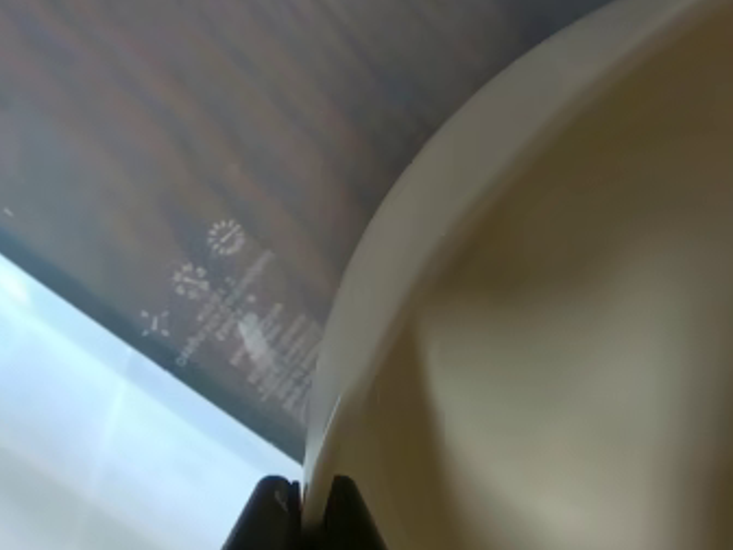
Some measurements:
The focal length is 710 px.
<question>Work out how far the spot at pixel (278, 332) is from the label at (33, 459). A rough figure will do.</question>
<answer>74 mm</answer>
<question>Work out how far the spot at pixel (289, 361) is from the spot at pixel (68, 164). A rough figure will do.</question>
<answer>77 mm</answer>
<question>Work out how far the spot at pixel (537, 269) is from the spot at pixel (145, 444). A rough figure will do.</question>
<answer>114 mm</answer>
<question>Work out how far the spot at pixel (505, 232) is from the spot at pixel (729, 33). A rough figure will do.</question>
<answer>52 mm</answer>
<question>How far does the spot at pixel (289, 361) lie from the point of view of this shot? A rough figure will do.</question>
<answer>192 mm</answer>
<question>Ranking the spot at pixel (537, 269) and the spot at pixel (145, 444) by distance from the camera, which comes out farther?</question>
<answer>the spot at pixel (145, 444)</answer>
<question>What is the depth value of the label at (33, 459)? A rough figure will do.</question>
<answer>182 mm</answer>
